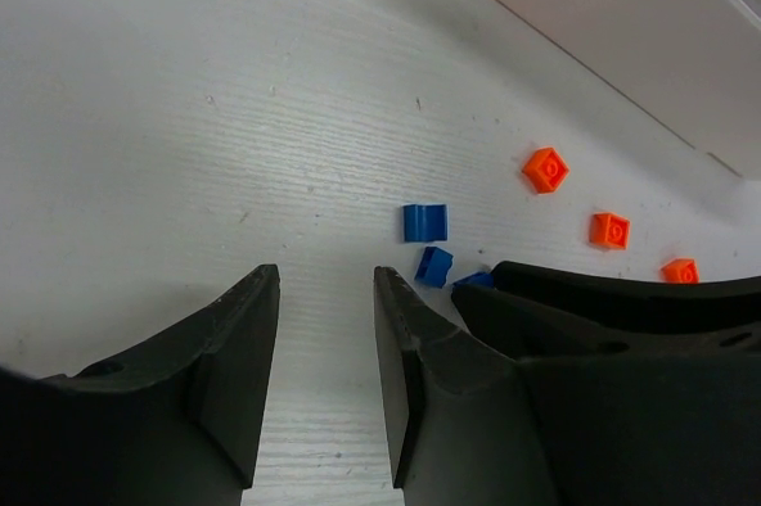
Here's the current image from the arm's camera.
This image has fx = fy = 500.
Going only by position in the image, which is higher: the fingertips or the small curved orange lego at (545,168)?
In the image, the small curved orange lego at (545,168) appears higher than the fingertips.

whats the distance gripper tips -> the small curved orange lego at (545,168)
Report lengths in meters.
The small curved orange lego at (545,168) is located 0.140 meters from the end effector's fingertips.

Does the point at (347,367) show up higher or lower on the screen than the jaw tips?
In the 2D image, the point at (347,367) appears lower than the jaw tips.

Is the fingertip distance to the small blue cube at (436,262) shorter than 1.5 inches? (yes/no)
No

